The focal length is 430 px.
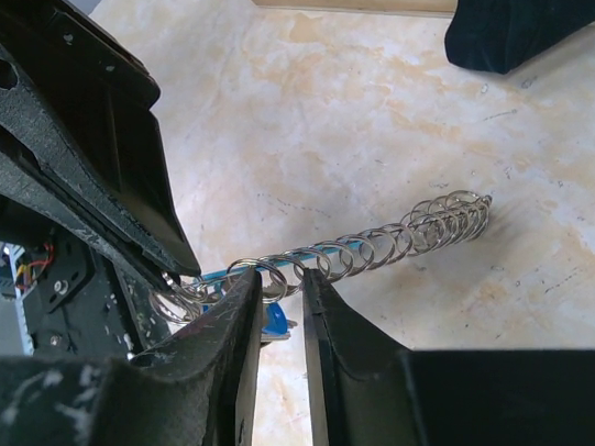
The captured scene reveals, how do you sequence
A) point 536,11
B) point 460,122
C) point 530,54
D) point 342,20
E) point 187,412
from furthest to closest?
point 342,20 → point 460,122 → point 530,54 → point 536,11 → point 187,412

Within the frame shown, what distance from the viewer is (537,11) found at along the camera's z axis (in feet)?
0.69

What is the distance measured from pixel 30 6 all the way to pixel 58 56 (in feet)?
0.07

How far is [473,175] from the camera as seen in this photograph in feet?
0.86

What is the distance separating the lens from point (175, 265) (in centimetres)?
13.9

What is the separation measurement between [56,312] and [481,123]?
1.343 ft

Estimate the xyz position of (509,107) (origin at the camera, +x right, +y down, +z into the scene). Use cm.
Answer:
(13.0, -7.1, 26.2)

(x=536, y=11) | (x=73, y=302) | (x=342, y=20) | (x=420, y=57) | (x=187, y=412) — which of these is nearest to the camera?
(x=187, y=412)

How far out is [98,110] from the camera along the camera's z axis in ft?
0.52

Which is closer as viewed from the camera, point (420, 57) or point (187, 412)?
point (187, 412)

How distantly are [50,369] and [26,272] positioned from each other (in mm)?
506

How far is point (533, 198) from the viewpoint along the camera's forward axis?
0.793ft

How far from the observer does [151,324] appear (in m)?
0.38

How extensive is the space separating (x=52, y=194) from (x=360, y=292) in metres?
0.20

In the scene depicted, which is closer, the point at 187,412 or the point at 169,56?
the point at 187,412

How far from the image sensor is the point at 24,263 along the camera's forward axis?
0.47m

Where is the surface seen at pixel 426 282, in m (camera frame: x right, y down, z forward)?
(0.077, 0.036, 0.259)

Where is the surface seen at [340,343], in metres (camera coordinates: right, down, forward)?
(0.008, 0.023, 0.082)

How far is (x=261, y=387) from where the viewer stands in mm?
294

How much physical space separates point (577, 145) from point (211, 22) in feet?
1.15

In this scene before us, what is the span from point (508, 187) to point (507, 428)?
0.809ft

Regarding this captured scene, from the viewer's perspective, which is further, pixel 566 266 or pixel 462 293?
pixel 462 293

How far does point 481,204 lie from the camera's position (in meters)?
0.25
